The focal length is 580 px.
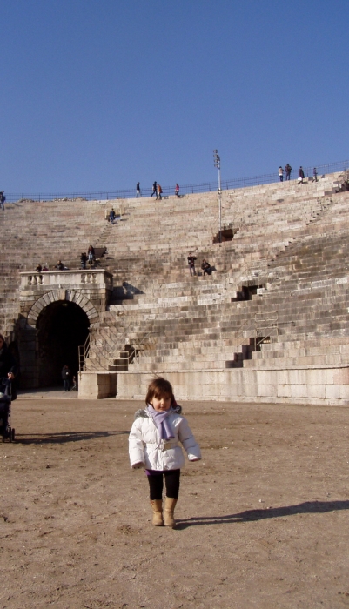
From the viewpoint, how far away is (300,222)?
27203 millimetres

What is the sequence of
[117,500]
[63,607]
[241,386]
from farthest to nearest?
[241,386] → [117,500] → [63,607]

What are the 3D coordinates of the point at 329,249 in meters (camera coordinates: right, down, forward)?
(5.62, -2.00, 21.06)

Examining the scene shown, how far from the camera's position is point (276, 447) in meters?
7.59

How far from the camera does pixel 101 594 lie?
10.1 feet

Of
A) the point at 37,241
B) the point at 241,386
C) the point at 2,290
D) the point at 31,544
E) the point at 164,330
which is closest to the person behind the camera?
the point at 31,544

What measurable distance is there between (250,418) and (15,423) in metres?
4.40

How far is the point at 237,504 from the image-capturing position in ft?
15.6

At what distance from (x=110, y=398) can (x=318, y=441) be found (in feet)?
33.5

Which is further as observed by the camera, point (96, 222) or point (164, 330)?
point (96, 222)

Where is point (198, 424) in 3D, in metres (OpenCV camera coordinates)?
(0.43, 2.10, 10.13)

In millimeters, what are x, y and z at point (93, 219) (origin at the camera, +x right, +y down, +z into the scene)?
(-4705, -4933, 33750)

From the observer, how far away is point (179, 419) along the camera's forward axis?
4.33 meters

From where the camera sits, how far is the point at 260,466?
6305 millimetres

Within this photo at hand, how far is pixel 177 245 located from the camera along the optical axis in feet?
91.9

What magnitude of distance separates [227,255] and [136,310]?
235 inches

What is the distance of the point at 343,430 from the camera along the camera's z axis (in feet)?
29.5

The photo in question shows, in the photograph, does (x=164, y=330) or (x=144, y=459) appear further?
(x=164, y=330)

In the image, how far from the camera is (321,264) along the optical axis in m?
20.1

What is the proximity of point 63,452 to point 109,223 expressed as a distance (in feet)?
86.4

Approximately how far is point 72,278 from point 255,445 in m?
16.5

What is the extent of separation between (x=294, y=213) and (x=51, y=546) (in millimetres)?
26433

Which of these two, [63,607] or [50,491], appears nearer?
[63,607]
